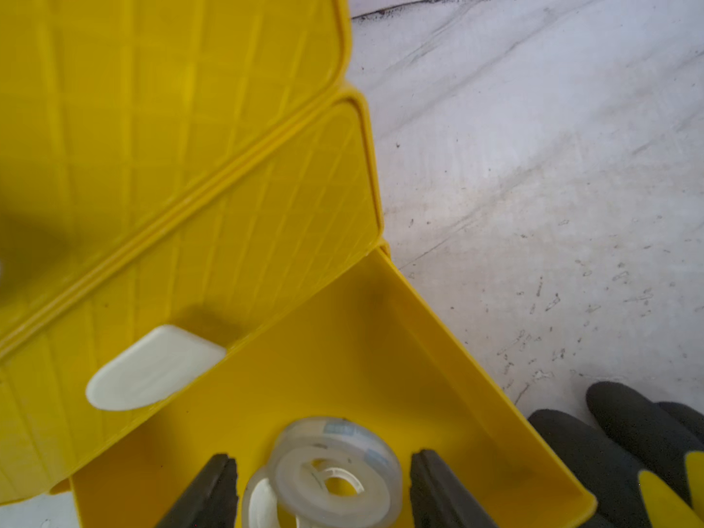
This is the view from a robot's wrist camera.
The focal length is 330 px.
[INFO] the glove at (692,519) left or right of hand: right
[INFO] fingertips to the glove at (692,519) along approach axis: 12 millimeters
